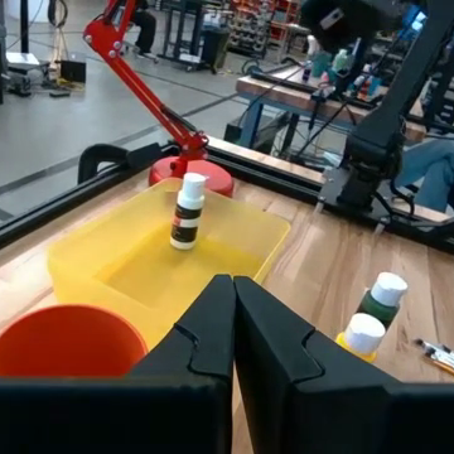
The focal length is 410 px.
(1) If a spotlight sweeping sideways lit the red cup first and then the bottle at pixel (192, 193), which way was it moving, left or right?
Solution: Right
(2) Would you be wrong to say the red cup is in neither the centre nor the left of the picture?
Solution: Yes
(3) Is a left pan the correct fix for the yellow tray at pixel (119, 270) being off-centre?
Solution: Yes
